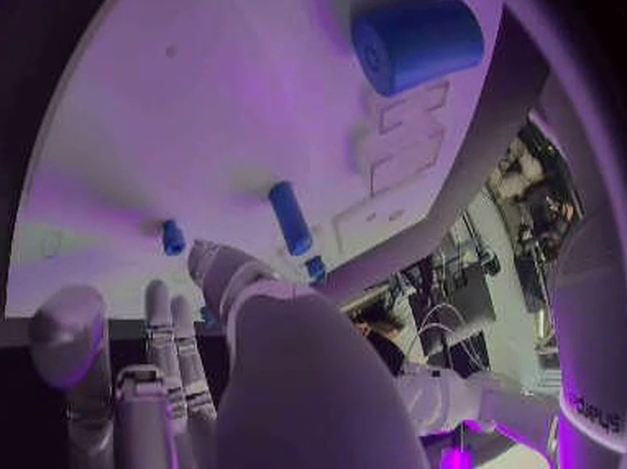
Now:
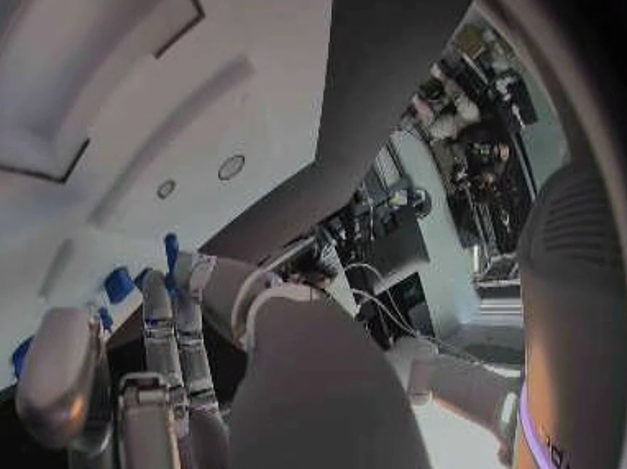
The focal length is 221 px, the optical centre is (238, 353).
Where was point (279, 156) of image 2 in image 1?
[411, 212]
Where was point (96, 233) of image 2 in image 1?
[331, 224]
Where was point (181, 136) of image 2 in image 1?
[390, 193]
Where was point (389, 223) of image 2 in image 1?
[460, 280]
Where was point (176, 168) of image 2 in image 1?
[379, 206]
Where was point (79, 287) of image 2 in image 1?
[294, 256]
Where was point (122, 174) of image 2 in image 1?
[363, 200]
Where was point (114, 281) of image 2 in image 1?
[314, 261]
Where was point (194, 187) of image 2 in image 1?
[376, 219]
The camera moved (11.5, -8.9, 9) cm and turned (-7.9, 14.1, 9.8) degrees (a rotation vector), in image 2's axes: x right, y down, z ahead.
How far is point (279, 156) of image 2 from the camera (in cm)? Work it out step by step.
Same point in image 1: (411, 212)
Lens distortion: too large to triangulate
Depth by eye ≈ 16.5 cm
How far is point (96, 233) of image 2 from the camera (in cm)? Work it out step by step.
Same point in image 1: (331, 224)
Lens distortion: too large to triangulate
Depth by eye ≈ 11.5 cm
